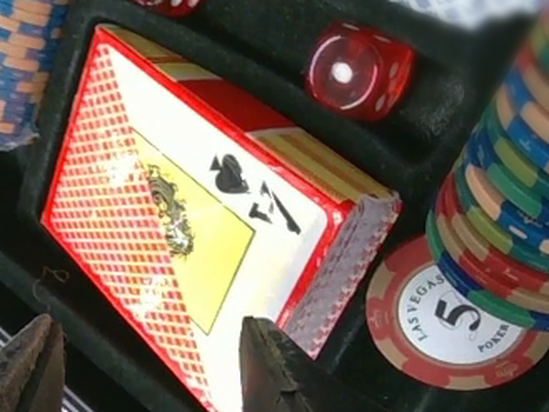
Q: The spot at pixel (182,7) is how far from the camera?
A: about 18.6 cm
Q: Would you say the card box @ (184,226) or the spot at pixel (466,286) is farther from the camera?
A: the card box @ (184,226)
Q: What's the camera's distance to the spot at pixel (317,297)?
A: about 16.2 cm
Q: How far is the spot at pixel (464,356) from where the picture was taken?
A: about 16.7 cm
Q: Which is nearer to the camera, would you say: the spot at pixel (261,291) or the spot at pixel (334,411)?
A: the spot at pixel (334,411)
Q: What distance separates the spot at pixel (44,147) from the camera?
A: about 20.9 cm
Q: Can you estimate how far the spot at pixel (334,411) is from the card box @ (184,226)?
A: about 8.9 cm
